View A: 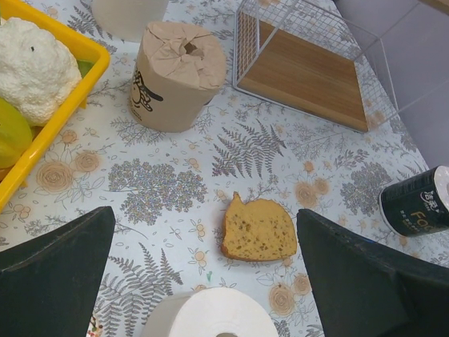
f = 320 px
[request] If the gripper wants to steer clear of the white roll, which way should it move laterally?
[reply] right
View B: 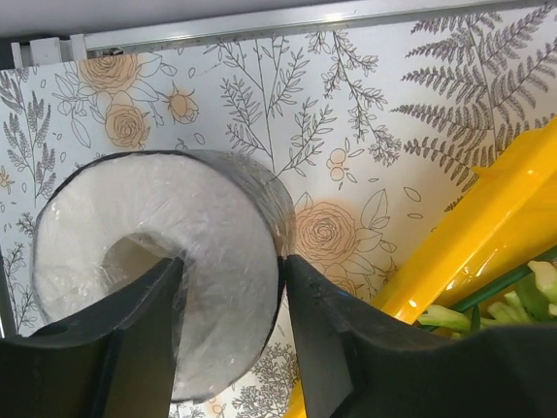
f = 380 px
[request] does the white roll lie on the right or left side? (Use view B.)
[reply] left
